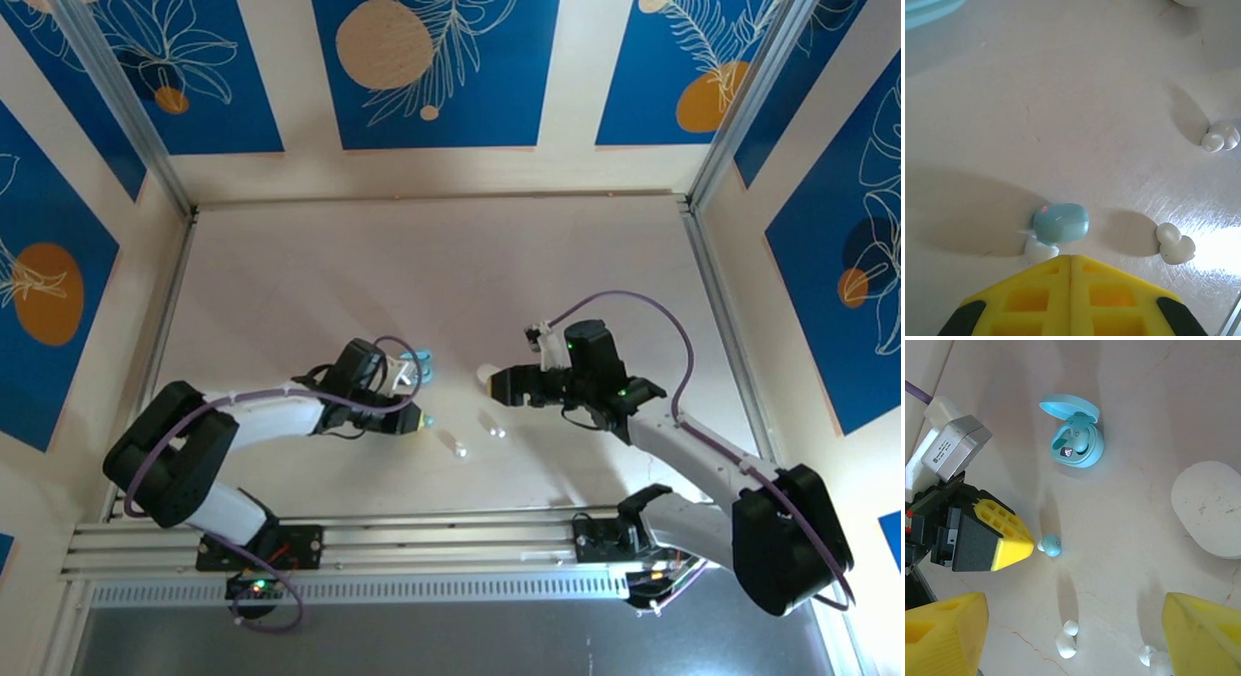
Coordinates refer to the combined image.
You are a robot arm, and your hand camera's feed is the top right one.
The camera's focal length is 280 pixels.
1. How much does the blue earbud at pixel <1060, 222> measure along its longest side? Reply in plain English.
2.1 centimetres or so.
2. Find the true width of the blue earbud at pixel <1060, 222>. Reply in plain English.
Around 1.4 centimetres across.
